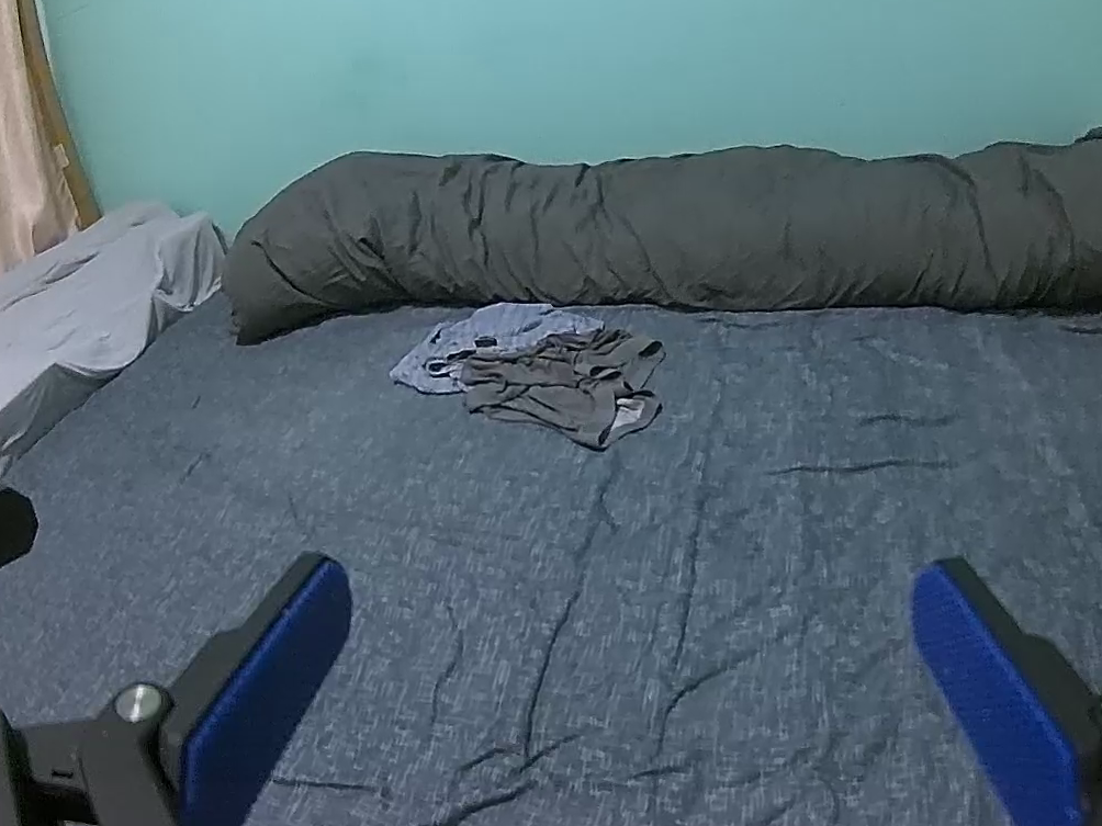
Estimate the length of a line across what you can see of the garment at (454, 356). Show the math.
True span ≈ 27.2 cm
Endpoints: (397, 382), (558, 309)
Apparent span = √((558 - 397)² + (382 - 309)²) = 177 px
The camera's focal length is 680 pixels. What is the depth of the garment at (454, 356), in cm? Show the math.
Distance = focal length · true span / apparent span = 680 · 27.2 / 177 = 104.5 cm
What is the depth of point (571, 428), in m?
0.82
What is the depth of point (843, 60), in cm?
114.2
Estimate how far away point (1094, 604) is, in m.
0.49
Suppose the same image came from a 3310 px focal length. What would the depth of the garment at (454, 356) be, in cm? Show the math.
Distance = focal length · true span / apparent span = 3310 · 27.2 / 177 = 508.7 cm
